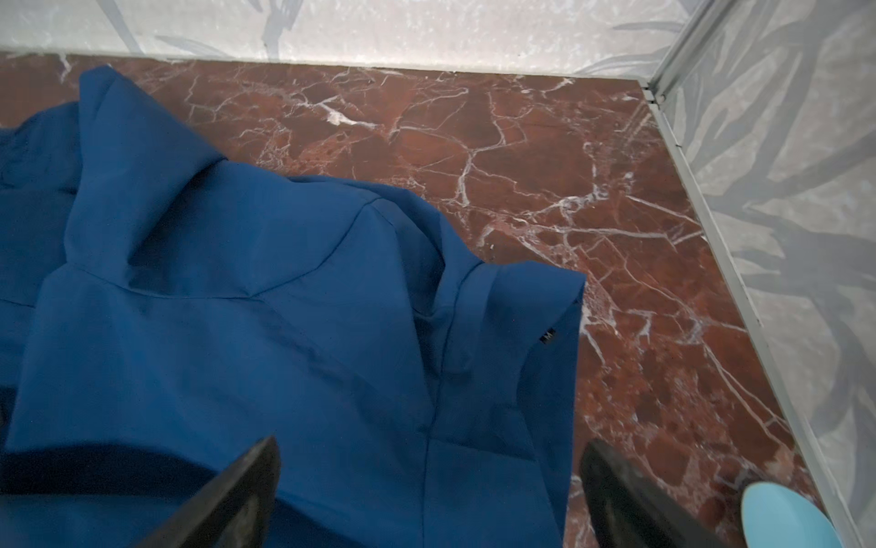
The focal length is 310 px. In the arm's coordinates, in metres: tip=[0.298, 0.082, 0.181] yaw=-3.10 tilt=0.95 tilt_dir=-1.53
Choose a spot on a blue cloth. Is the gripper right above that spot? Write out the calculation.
Blue cloth: pixel (226, 303)
Going straight down, the gripper lands at: (423, 451)
Offset right in the picture ≈ -0.132 m
Offset up in the picture ≈ 0.083 m
Picture right, in the arm's axes = (cos(yaw), sin(yaw)) = (cos(-3.10), sin(-3.10)) = (-0.999, -0.042)
Picture up, in the arm's axes = (-sin(yaw), cos(yaw)) = (0.042, -0.999)
Move = offset right × picture right + offset up × picture up = -0.132 × (-0.999, -0.042) + 0.083 × (0.042, -0.999) = (0.135, -0.077) m
Target = tip + move = (0.298, 0.082) + (0.135, -0.077) = (0.433, 0.005) m
Distance to move = √(0.135² + (-0.077)²) = 0.155 m
Lined up (within 0.02 m)? 0.155 ≥ 0.02, so no
